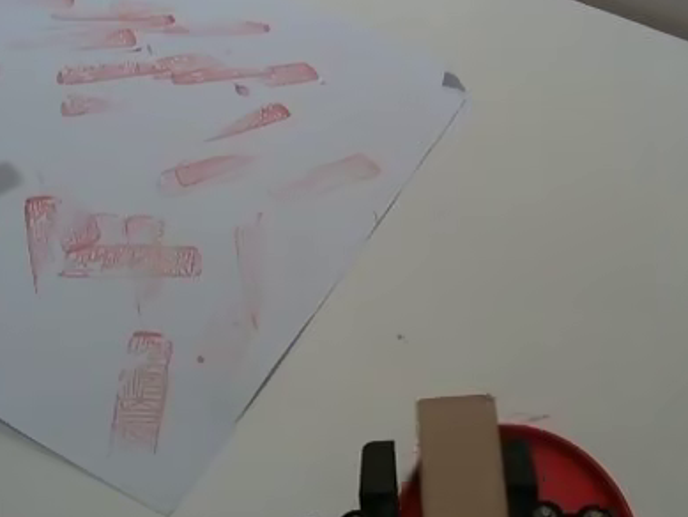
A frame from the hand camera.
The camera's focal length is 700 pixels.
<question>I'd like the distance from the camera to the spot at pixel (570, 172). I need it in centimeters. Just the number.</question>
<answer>27.6</answer>
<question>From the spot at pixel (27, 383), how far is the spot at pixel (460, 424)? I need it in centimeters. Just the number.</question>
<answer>12.5</answer>
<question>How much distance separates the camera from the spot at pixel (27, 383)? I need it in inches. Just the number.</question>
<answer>8.0</answer>
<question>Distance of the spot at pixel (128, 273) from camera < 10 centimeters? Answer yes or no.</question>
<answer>no</answer>
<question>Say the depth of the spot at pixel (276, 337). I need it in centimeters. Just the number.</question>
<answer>21.8</answer>
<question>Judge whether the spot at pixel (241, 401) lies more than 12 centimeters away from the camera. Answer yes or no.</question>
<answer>yes</answer>
